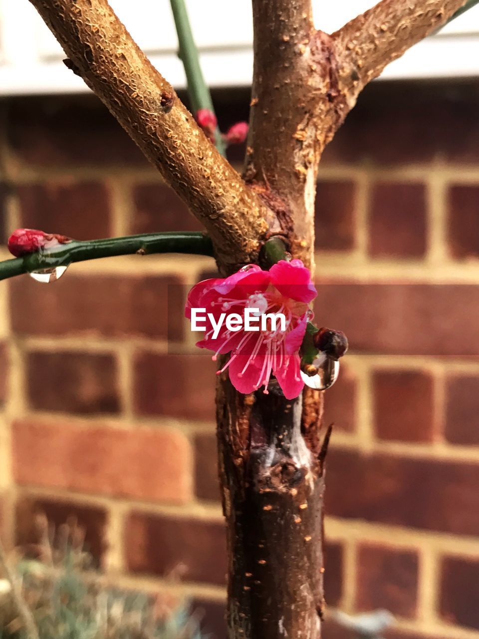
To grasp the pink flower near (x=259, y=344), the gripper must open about 1 inch.
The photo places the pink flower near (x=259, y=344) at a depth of 7 inches.
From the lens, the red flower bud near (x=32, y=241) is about 7 inches away.
